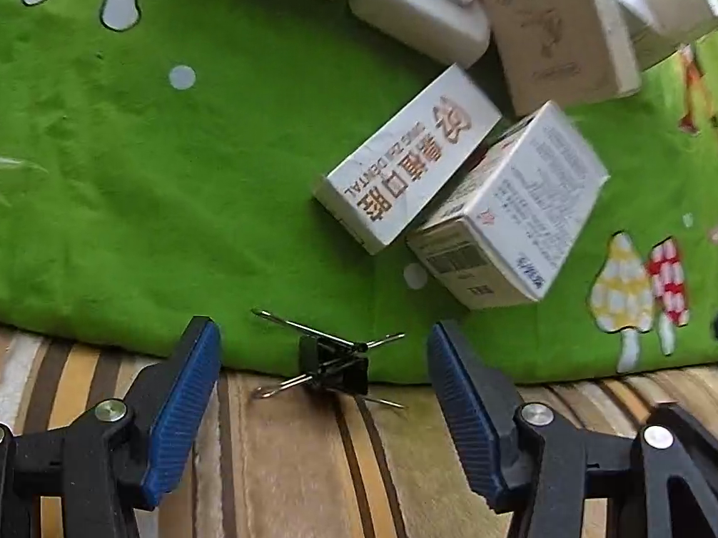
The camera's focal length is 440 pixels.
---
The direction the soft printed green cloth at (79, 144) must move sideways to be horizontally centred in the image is right.
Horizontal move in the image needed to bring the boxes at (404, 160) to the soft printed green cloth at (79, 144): left.
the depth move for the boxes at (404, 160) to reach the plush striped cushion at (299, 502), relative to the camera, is closer
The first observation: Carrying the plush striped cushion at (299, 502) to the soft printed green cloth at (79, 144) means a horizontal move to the left in the frame.
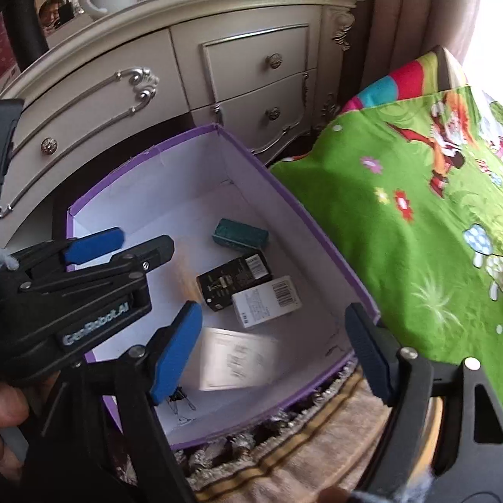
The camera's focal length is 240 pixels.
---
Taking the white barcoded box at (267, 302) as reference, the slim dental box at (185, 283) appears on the left side in the photo.
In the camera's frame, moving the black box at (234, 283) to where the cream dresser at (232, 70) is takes 1.9 centimeters left, 30.4 centimeters up and 3.1 centimeters forward.
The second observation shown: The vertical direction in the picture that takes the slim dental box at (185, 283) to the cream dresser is up.
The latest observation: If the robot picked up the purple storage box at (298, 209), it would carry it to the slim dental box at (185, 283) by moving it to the left in the frame.
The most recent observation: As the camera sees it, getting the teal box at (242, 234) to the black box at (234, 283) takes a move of 0.4 centimeters left, 5.4 centimeters down and 4.0 centimeters back.
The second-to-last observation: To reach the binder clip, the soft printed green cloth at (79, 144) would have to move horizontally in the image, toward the right.
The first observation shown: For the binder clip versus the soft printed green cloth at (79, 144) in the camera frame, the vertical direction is down.
